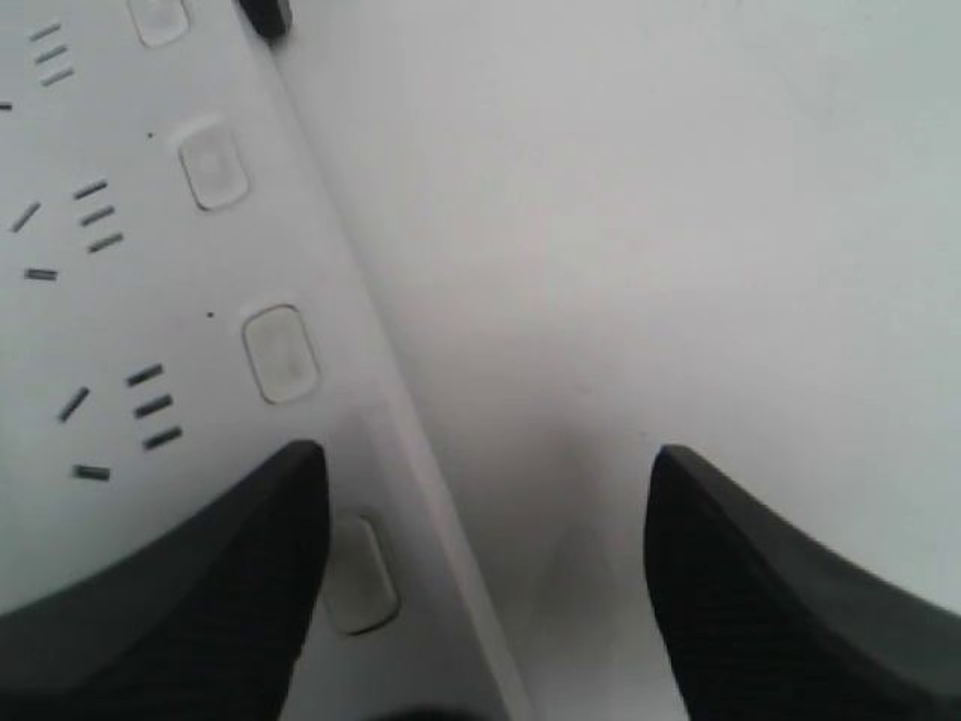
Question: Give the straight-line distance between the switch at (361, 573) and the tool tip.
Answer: approx. 2.2cm

